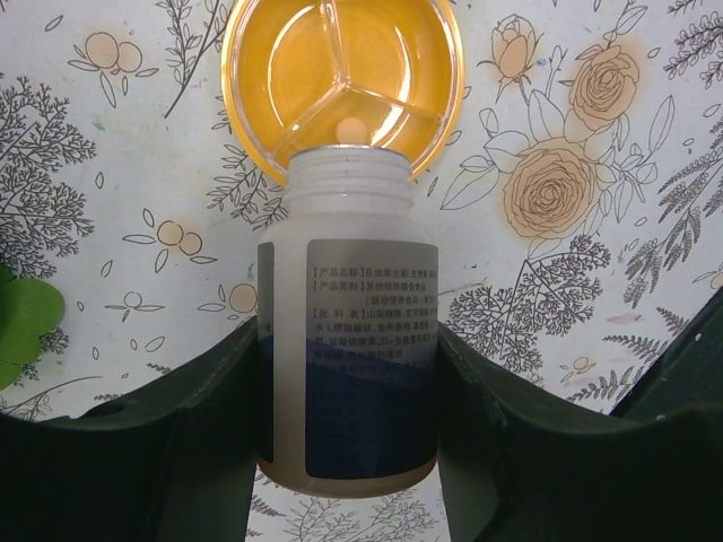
Input: Which is at less depth: the surface at (460, 85) or the surface at (594, 390)?
Output: the surface at (460, 85)
Input: Range to the surface at (231, 478)?
Output: around 10.0 centimetres
Input: So how far is the surface at (678, 260) from the surface at (223, 175)?
Output: around 19.8 centimetres
Input: distance camera the surface at (402, 370)
Output: around 10.5 centimetres
